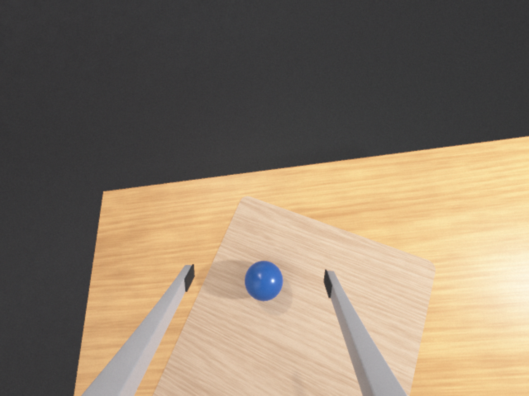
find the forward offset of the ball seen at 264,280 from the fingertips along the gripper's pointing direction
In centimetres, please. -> 9.1 cm.
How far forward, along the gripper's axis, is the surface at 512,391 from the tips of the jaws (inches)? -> Close to 1.8 in.
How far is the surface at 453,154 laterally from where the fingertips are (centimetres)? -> About 26.2 cm to the right, I think.
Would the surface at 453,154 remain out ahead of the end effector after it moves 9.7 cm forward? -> yes
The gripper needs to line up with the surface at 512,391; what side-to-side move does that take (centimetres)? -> Around 26.0 cm to the right.
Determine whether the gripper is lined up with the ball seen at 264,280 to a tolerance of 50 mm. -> no
